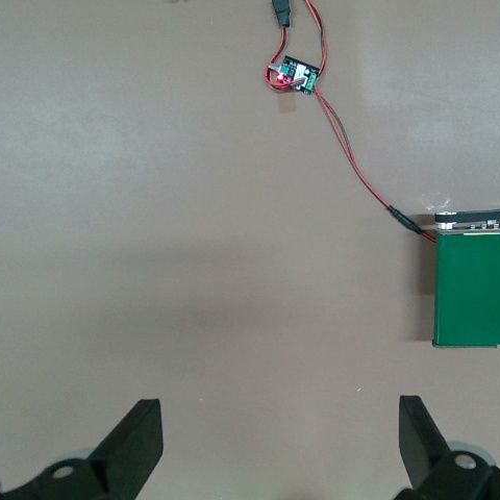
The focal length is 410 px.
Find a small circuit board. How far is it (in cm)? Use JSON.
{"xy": [295, 70], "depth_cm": 52.4}
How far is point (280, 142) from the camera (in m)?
0.556
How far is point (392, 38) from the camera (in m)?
0.522
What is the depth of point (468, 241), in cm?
50.5
